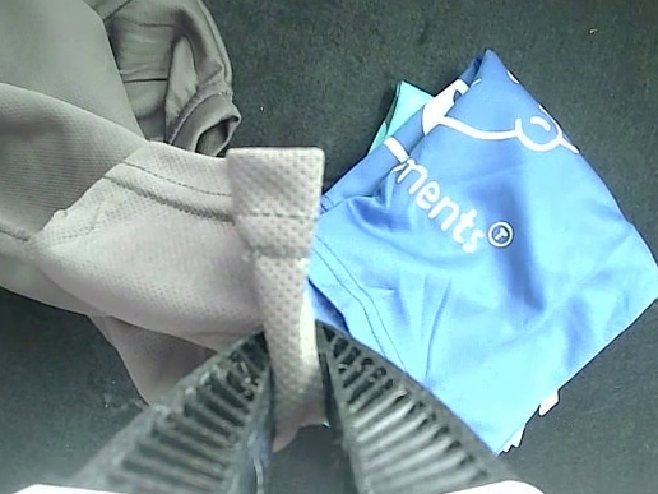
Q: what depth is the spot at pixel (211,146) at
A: 291 millimeters.
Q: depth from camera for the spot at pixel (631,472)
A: 389 millimeters.
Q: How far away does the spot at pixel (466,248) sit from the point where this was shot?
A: 298 millimeters.
